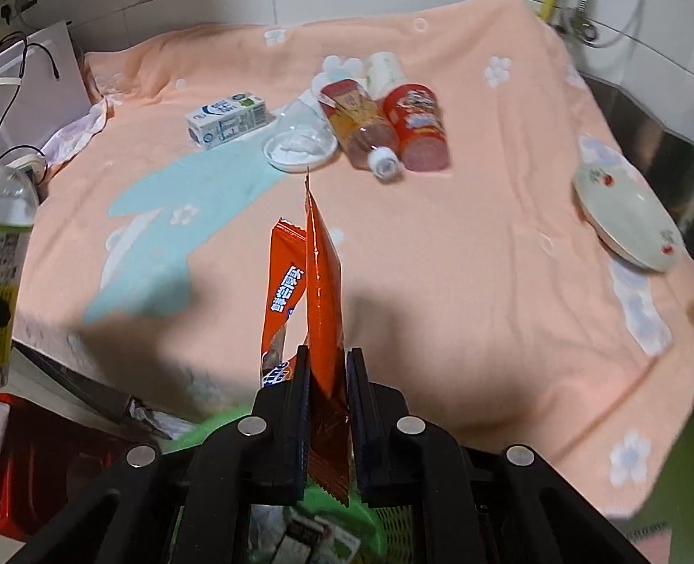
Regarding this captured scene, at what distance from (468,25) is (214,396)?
577mm

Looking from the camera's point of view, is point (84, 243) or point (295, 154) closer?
point (84, 243)

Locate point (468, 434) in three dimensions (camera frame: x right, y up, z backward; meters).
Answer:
(0.091, -0.113, -0.238)

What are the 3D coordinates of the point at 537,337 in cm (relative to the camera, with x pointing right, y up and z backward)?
(15.5, -4.6, -26.0)

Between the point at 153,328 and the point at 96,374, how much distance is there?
13.4 centimetres

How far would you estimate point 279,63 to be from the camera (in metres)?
0.515

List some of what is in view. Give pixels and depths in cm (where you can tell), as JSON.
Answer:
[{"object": "clear lid", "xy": [300, 146]}, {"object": "drink bottle", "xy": [361, 122], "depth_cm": 37.2}, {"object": "green mesh basket", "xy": [385, 542]}, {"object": "paper cup", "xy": [388, 70], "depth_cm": 44.8}, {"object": "milk carton", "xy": [227, 119], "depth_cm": 44.3}, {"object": "small plate", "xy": [627, 216], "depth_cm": 37.0}]

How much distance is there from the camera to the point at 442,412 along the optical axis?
0.790 feet

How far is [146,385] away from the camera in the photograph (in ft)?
0.996

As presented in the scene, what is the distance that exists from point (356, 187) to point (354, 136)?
2.29 inches

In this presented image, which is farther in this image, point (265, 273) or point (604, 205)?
point (604, 205)

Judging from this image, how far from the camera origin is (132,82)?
551 mm

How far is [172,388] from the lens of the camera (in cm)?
29.7

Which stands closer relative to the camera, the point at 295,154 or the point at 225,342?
the point at 225,342

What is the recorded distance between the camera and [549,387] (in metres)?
0.232

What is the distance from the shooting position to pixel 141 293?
0.297 meters

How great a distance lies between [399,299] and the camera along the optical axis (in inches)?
11.63

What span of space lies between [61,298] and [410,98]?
464 mm
